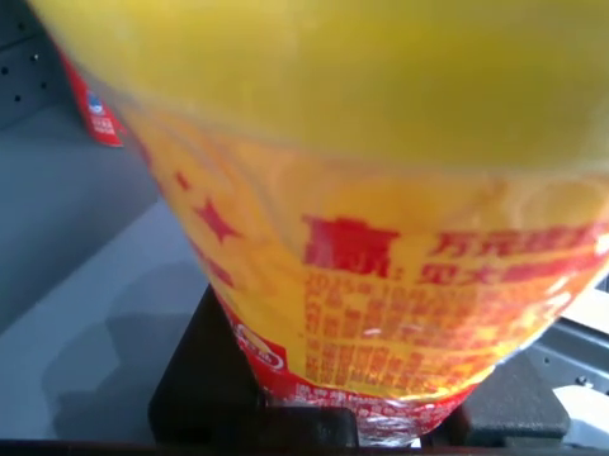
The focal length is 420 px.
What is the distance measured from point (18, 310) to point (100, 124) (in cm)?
15.2

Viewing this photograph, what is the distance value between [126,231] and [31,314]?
0.240 ft

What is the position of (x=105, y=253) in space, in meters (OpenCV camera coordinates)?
(-0.123, 0.016, 0.254)

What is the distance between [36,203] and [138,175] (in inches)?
2.70

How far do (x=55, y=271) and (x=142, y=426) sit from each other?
0.354ft

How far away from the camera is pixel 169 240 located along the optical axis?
26.9 cm

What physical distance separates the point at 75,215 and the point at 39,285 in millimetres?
55

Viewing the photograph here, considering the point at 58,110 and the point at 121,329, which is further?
the point at 58,110

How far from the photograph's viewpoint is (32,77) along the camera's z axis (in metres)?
0.33

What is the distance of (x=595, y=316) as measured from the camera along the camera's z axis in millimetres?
386

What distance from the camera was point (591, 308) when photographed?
15.43 inches

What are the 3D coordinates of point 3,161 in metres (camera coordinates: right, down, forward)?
(-0.217, -0.048, 0.293)

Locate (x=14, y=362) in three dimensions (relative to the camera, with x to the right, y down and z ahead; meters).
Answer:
(-0.144, 0.067, 0.201)

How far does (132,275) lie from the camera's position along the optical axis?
0.25 metres

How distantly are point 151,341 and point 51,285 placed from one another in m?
0.07

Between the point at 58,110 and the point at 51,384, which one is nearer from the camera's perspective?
the point at 51,384

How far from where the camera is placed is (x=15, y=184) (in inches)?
11.06

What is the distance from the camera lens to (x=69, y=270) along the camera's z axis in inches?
9.52

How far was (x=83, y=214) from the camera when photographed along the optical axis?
27.2 cm

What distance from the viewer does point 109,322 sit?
0.739ft

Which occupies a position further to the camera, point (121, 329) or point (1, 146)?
point (1, 146)
